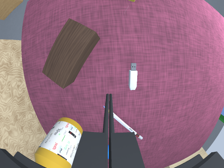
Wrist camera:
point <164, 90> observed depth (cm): 16.0
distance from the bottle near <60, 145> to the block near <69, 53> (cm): 14.4
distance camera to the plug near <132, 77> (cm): 14.0
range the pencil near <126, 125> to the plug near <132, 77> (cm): 10.3
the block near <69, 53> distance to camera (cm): 10.3
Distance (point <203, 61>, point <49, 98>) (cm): 38.0
